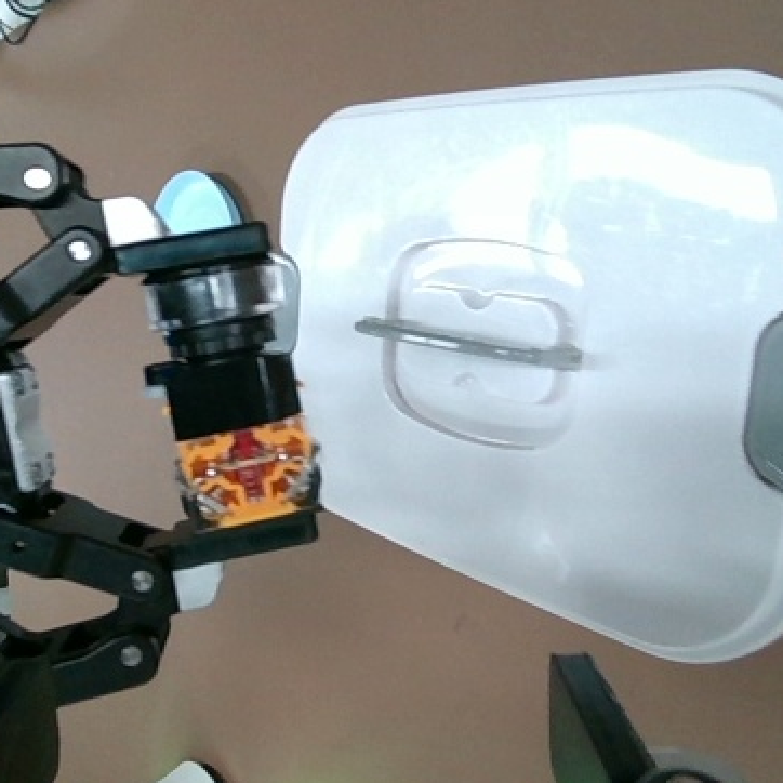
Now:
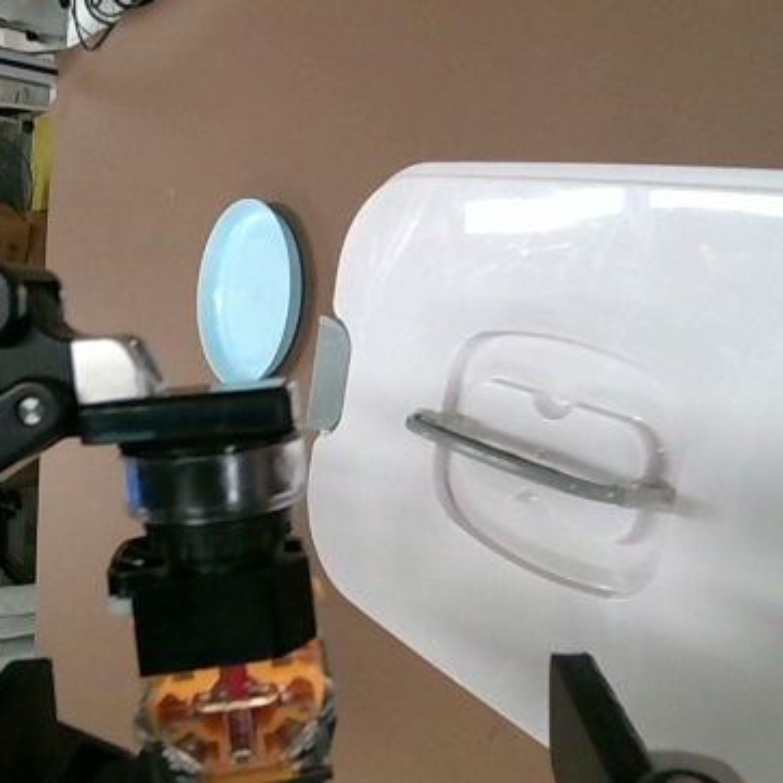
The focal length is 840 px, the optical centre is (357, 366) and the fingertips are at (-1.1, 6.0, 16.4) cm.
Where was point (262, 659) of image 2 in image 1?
[264, 423]
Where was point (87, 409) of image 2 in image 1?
[118, 249]
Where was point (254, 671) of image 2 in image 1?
[258, 435]
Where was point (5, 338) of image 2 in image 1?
[54, 200]
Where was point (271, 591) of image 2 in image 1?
[265, 372]
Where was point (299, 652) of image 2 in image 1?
[290, 419]
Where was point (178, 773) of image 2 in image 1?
[210, 513]
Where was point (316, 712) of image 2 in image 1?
[307, 464]
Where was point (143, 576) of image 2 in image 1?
[172, 367]
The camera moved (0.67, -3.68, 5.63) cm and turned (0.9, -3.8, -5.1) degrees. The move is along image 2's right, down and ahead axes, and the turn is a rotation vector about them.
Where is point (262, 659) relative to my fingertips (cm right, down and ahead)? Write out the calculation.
Match in image 1: (264, 423)
Lens distortion: small
Without the rotation = (264, 423) rotated by (-0.9, 3.8, 5.1) degrees = (315, 430)
Disparity in y = 430 - 659 = -229 px
Pixels from centre = 430 - 366 = 64 px
Depth = (focal length * move down - pixels from centre * move ahead) / disparity = (840 * (-3.68) - 64 * 5.63) / (-229) = (-3091.2 - 360.32) / (-229) = -3451.52 / (-229) = 15.1 cm
Right of the camera = (x - centre x) * depth / focal length = (262 - 357) * 15.1 / 840 = -1.7 cm
Down from the camera = (y - centre y) * depth / focal length = (659 - 366) * 15.1 / 840 = 5.3 cm
From the fingertips = (right, down, depth) - fingertips = (-1.7, 5.3, 15.1) - (-1.1, 6.0, 16.4) = (-0.6, -0.7, -1.3) cm
Between the fingers? yes
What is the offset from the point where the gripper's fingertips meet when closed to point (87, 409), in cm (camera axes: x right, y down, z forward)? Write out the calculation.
Match in image 1: (118, 249)
Lens distortion: small
Without the rotation = (118, 249) rotated by (-0.9, 3.8, 5.1) degrees = (188, 246)
Disparity in y = 246 - 409 = -163 px
Pixels from centre = 246 - 366 = -120 px
Depth = (focal length * move down - pixels from centre * move ahead) / disparity = (840 * (-3.68) - (-120) * 5.63) / (-163) = (-3091.2 - (-675.6)) / (-163) = -2415.6 / (-163) = 14.8 cm
Right of the camera = (x - centre x) * depth / focal length = (87 - 357) * 14.8 / 840 = -4.8 cm
Down from the camera = (y - centre y) * depth / focal length = (409 - 366) * 14.8 / 840 = 0.8 cm
From the fingertips = (right, down, depth) - fingertips = (-4.8, 0.8, 14.8) - (-1.1, 6.0, 16.4) = (-3.7, -5.2, -1.6) cm
Between the fingers? no
